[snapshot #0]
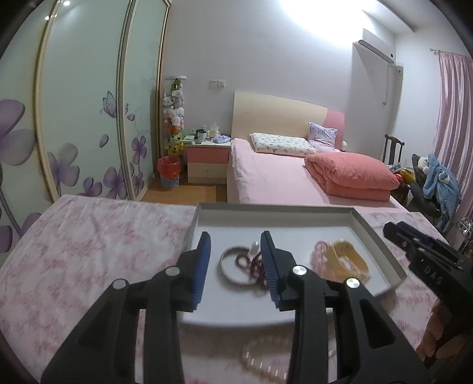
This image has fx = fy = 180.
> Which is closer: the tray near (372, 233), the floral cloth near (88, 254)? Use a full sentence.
When the tray near (372, 233) and the floral cloth near (88, 254) are compared by distance to the camera, the closer is the floral cloth.
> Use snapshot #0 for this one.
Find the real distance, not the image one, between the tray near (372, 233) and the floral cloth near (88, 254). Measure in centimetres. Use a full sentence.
The tray near (372, 233) and the floral cloth near (88, 254) are 49.7 centimetres apart.
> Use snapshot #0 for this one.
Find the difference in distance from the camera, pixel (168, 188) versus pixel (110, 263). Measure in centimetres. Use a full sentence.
Seen from the camera, pixel (168, 188) lies further off than pixel (110, 263) by about 164.2 centimetres.
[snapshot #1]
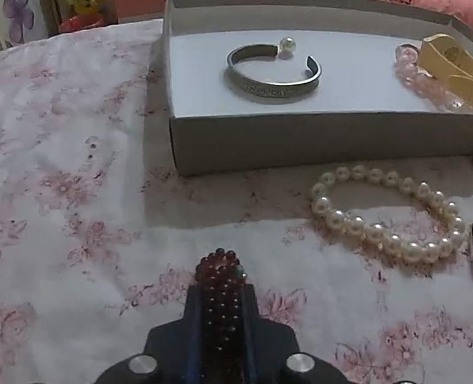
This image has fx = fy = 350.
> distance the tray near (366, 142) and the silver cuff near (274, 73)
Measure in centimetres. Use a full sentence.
From the tray near (366, 142) to the silver cuff near (274, 73) it is 10.0 centimetres.
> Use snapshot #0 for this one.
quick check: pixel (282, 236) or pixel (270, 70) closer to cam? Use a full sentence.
Between pixel (282, 236) and pixel (270, 70), the one that comes first in depth is pixel (282, 236).
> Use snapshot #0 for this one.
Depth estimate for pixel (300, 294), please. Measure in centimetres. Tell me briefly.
The camera is separated from pixel (300, 294) by 6.5 centimetres.
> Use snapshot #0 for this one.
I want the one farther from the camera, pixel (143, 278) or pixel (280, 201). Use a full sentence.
Ranking pixel (143, 278) and pixel (280, 201) by depth, the farther comes out as pixel (280, 201).
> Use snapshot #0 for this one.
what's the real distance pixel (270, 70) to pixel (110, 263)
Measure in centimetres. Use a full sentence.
The actual distance between pixel (270, 70) and pixel (110, 263) is close to 222.8 centimetres.
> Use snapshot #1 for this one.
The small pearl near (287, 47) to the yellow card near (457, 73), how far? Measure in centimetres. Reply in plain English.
Straight-line distance, the small pearl near (287, 47) to the yellow card near (457, 73): 13.4 centimetres.
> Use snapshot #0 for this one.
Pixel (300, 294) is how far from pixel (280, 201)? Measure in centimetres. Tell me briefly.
Straight-line distance, pixel (280, 201) to pixel (300, 294): 95.8 centimetres.
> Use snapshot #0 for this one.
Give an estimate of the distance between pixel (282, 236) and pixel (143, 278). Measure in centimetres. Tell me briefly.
distance from pixel (282, 236) to pixel (143, 278) is roughly 22.6 centimetres
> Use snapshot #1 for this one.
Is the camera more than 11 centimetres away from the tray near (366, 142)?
yes
